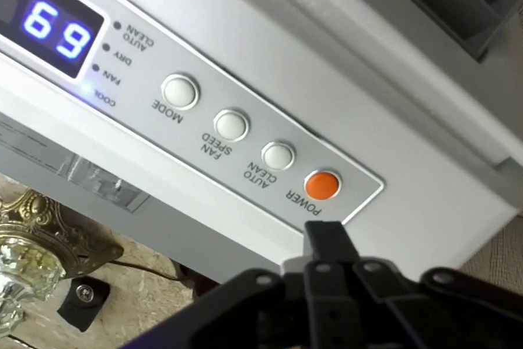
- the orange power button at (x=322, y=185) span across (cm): 1.8
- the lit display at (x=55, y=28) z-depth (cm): 17.1
